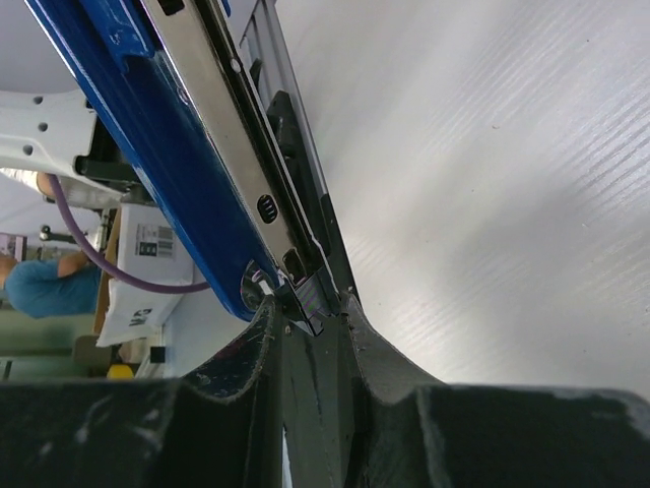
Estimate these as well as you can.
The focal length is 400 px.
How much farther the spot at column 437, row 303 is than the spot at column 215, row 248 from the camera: 6.8 cm.
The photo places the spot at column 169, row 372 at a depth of 64.4 cm.
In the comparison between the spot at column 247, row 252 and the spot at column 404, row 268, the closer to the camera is the spot at column 247, row 252.
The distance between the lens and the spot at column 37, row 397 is 3.2 cm.
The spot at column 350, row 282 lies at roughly 26.5 cm from the camera.
